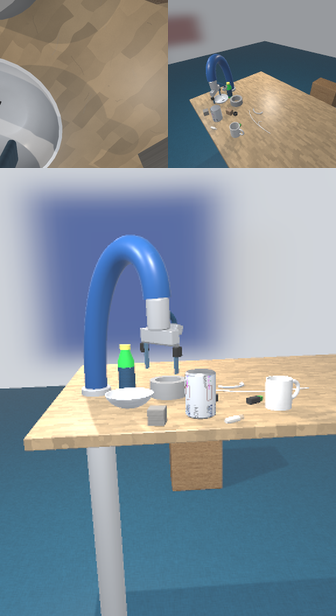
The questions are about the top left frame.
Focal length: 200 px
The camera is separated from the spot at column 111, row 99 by 8.0 inches.
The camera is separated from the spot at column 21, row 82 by 7.4 inches.
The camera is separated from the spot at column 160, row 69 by 7.7 inches.
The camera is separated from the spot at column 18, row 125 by 8.1 inches.
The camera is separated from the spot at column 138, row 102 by 8.1 inches.
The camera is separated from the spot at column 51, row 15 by 7.0 inches.
